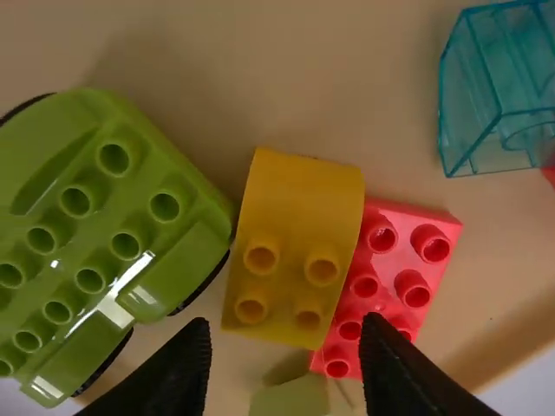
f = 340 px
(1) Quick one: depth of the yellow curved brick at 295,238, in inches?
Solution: 4 inches.
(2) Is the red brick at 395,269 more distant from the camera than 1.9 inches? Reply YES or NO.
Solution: YES.
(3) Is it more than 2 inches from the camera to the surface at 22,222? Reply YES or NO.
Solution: YES.
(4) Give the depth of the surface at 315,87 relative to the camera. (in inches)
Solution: 4 inches.
